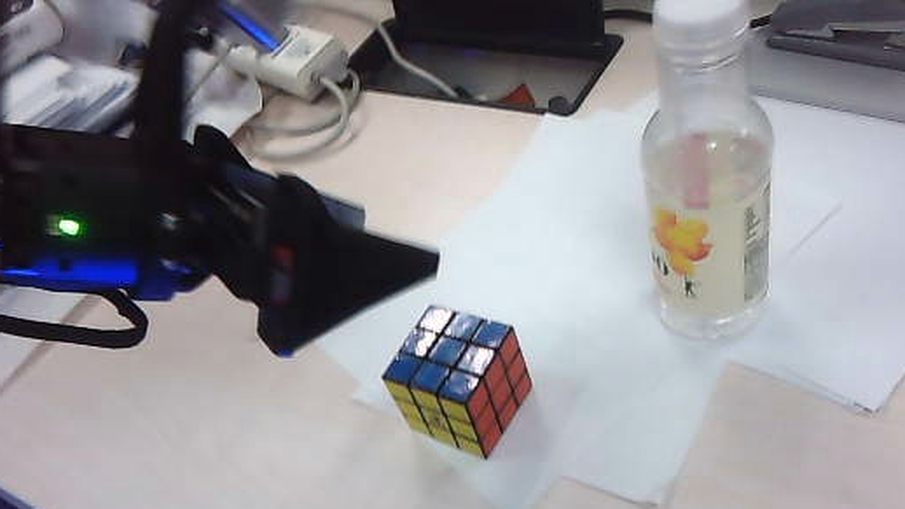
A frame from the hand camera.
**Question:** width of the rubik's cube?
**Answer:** 78 mm

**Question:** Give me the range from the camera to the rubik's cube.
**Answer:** 430 mm

